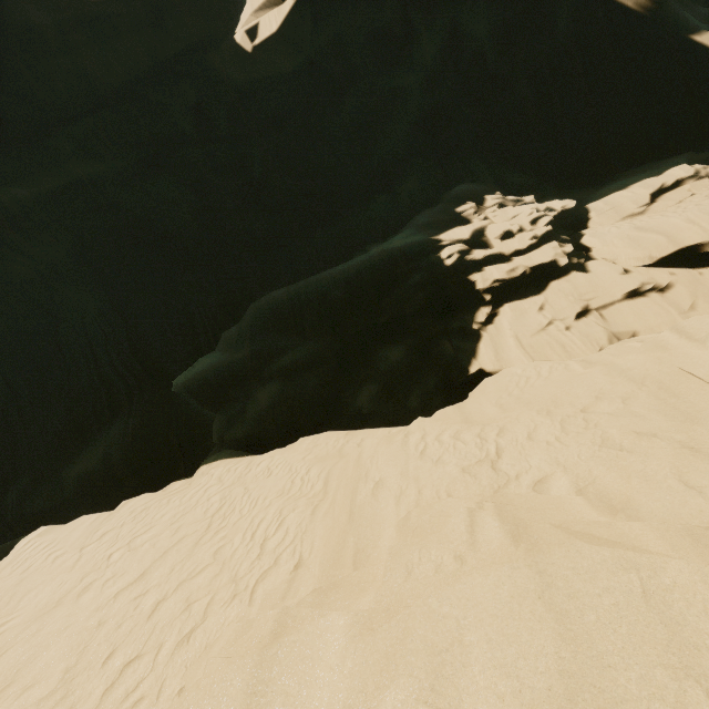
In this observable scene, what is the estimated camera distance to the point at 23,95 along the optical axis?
17031mm

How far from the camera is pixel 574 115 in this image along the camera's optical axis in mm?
17938

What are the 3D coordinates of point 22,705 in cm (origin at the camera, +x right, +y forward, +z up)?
(-475, 508, -502)

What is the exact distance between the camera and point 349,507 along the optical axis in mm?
5895

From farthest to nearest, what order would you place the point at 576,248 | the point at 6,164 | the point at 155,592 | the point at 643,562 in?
the point at 6,164
the point at 576,248
the point at 155,592
the point at 643,562

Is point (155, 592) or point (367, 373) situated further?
point (367, 373)

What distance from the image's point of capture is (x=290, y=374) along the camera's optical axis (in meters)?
15.7

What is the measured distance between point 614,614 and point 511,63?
23.6m

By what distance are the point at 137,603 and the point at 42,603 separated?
107 inches

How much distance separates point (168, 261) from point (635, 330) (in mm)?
22029

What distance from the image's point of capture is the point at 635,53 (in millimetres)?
16703

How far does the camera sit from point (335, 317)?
16594 millimetres

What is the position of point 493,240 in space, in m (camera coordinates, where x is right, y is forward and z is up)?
(5.97, 15.21, 4.87)

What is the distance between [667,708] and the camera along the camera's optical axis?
1.50 metres

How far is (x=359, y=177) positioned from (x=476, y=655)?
2213 cm

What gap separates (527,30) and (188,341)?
23.4 m

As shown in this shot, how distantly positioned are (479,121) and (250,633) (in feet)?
76.6

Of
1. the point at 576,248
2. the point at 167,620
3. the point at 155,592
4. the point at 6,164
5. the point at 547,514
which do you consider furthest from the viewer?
the point at 6,164

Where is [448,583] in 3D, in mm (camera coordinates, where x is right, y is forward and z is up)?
(751, 2844, -1835)

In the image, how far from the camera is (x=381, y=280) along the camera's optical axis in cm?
1636

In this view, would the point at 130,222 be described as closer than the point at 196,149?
No

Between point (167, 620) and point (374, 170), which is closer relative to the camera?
point (167, 620)

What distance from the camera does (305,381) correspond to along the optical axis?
15.1 meters
